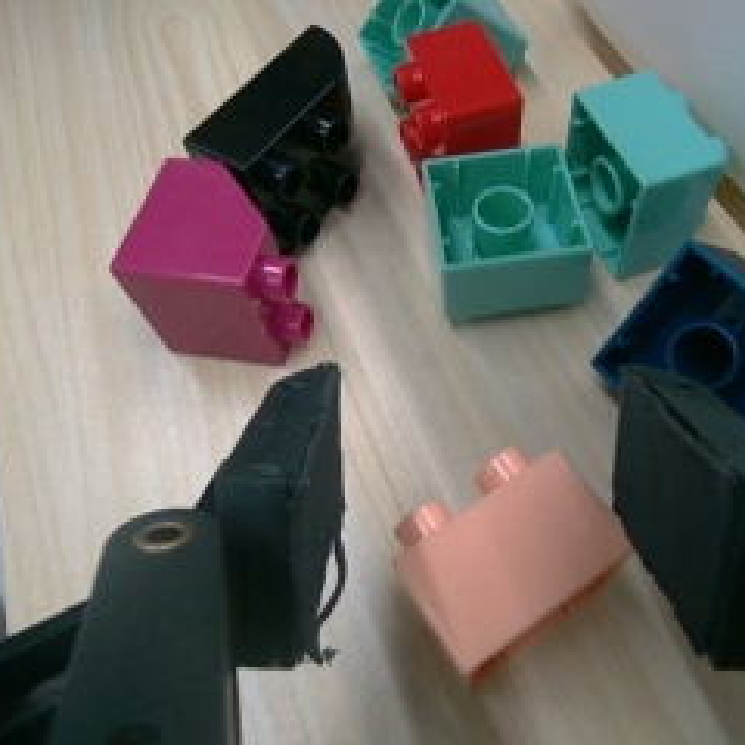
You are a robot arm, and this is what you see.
If the dark blue brick at pixel x=715, y=333 were stacked directly on top of the red brick at pixel x=464, y=85, which way would the dark blue brick at pixel x=715, y=333 have to shift sideways in the image: left or right? -> Left.
After rotating this photo by 360 degrees, is the dark blue brick at pixel x=715, y=333 to the right or left of the magenta brick at pixel x=203, y=262? -> Right.
Would pushing the salmon brick at pixel x=513, y=557 to the right, as seen from the camera, move it toward the black brick at pixel x=284, y=131? -> No.
If the salmon brick at pixel x=513, y=557 and the black brick at pixel x=284, y=131 swapped places, which one would move rightward in the picture, the black brick at pixel x=284, y=131 or the salmon brick at pixel x=513, y=557? -> The black brick.
Which half of the photo could you skip when looking for the magenta brick at pixel x=203, y=262, right or left? -> Right.
